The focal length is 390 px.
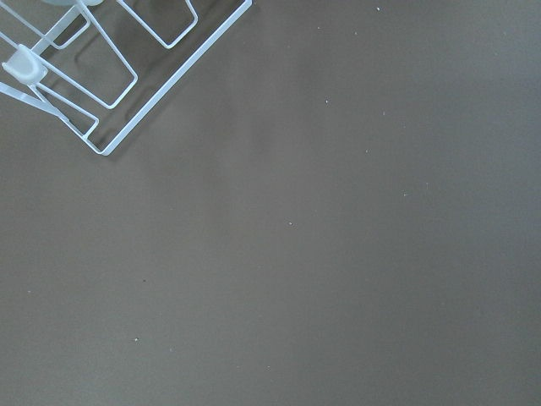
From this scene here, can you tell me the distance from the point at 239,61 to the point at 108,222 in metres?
0.218

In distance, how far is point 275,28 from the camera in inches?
16.14

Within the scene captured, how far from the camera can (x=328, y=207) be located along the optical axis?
16.03 inches

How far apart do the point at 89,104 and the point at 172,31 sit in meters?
0.116

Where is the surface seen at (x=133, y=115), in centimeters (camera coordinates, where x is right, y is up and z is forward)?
(-14.4, 9.4, 41.3)

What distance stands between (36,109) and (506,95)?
491 mm

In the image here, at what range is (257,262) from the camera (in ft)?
1.339

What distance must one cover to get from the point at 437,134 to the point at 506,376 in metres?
0.258

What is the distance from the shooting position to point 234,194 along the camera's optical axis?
0.410 meters

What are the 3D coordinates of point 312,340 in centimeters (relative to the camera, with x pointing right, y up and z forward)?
(4.3, -13.9, 40.6)

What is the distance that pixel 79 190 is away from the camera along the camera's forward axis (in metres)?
0.413

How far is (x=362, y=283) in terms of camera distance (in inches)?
15.95

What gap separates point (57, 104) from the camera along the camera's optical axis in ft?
1.359

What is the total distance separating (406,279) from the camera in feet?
1.326

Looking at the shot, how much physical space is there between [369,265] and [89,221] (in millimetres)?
296

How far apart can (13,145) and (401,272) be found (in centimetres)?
42.7

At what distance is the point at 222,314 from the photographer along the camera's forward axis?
1.340ft

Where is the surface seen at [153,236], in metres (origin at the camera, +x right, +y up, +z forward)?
(-0.123, -0.032, 0.411)
